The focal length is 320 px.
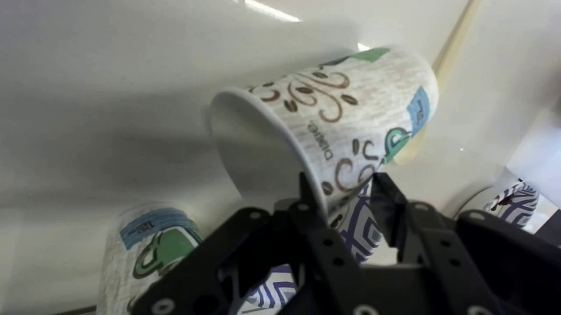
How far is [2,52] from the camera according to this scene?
0.457 feet

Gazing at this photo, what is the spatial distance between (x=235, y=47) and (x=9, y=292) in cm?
21.0

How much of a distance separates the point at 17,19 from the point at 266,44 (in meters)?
0.115

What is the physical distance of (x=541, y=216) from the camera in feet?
2.000

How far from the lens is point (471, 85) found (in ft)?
0.954

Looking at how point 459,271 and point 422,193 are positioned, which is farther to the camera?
point 422,193

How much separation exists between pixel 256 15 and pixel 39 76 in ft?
0.360

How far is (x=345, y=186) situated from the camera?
14.0cm

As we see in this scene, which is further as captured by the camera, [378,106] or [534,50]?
[534,50]

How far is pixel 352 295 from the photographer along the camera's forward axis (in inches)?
2.88

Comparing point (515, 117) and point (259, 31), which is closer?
point (259, 31)

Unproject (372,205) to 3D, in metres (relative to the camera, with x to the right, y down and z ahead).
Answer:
(0.045, 0.024, 0.163)

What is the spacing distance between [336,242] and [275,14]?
0.446ft

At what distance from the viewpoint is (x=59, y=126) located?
0.165 m

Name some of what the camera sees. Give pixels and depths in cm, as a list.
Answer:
- swirl-printed white paper coffee cup [350, 110]: 14.4 cm

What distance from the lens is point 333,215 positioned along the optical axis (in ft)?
0.472

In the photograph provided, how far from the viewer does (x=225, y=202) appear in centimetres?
24.1

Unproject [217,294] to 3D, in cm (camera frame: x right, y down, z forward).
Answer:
(-1.7, 3.5, 8.4)
